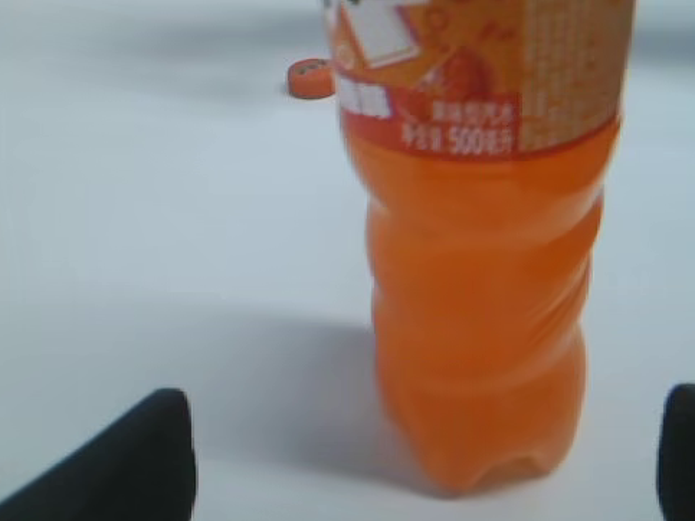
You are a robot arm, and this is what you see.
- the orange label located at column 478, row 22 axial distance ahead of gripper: 1.4 cm
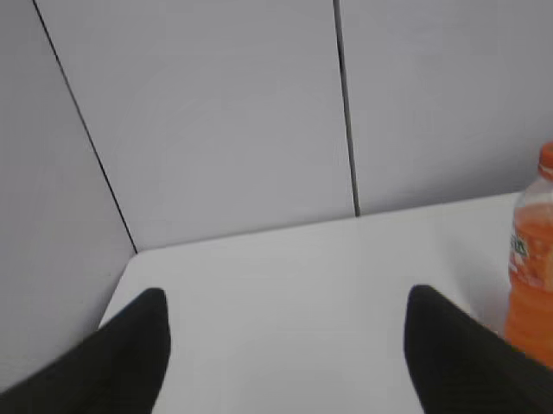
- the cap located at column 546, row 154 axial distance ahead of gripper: 24.0 cm
